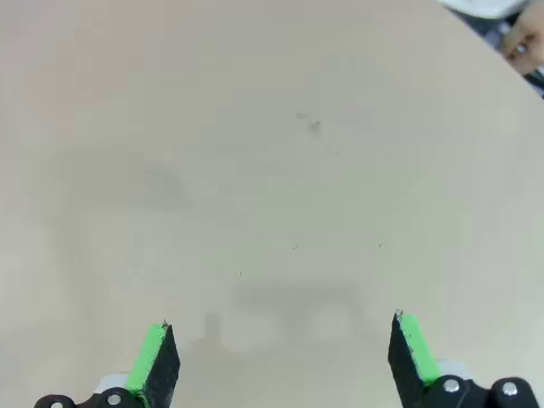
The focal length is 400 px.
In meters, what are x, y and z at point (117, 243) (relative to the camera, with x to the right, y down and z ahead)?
(-0.100, 0.025, 0.246)

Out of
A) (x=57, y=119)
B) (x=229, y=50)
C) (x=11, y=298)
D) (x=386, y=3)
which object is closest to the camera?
(x=11, y=298)

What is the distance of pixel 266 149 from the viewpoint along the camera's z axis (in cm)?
27.0

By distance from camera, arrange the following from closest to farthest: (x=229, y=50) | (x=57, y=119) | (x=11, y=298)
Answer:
(x=11, y=298)
(x=57, y=119)
(x=229, y=50)

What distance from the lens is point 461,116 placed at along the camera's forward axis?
0.985ft

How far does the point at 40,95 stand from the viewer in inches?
9.97

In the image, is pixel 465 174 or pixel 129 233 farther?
pixel 465 174

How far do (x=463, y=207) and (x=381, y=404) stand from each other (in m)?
0.159

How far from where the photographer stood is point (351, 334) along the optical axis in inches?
10.14

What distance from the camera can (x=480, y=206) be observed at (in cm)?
28.9

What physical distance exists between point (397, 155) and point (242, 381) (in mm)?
192

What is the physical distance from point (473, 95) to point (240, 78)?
19.7 cm

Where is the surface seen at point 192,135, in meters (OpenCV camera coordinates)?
(-0.054, -0.046, 0.264)

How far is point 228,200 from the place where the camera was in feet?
0.855

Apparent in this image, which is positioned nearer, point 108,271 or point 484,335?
point 108,271

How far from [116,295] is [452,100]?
294 millimetres

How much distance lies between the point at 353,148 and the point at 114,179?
16.7cm

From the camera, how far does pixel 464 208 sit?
286 millimetres

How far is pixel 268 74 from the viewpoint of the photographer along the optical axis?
0.280m

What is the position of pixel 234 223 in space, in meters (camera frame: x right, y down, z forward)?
(-0.024, 0.013, 0.259)

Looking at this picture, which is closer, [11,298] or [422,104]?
[11,298]

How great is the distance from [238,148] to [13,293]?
185 millimetres

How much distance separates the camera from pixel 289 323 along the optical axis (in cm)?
25.3
